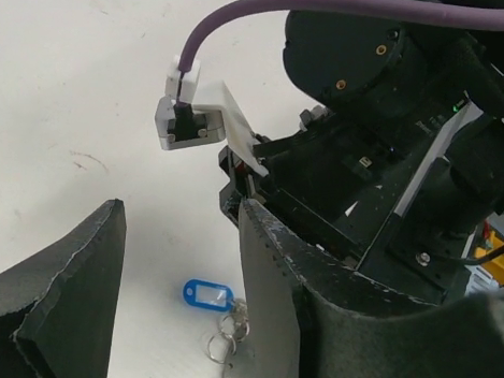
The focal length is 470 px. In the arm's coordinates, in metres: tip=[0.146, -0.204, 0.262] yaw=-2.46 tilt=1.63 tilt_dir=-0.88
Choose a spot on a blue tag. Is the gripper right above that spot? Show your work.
Blue tag: at (205, 295)
Going straight down, the gripper lands: below the image
Offset right in the image ~ 0.074 m
Offset up in the image ~ 0.092 m
Image right, in the arm's axes = (cos(yaw), sin(yaw)) = (cos(-2.46), sin(-2.46)) = (-0.777, -0.630)
Image up, in the arm's axes = (-sin(yaw), cos(yaw)) = (0.630, -0.777)
Move = offset right * image right + offset up * image up = 0.074 * (-0.777, -0.630) + 0.092 * (0.630, -0.777) = (0.000, -0.118) m
New position = tip + move = (0.146, -0.204) + (0.000, -0.118) = (0.146, -0.322) m
Distance to move = sqrt(0.000**2 + (-0.118)**2) = 0.118 m
Lined up (within 0.02 m)? 0.118 >= 0.02, so no
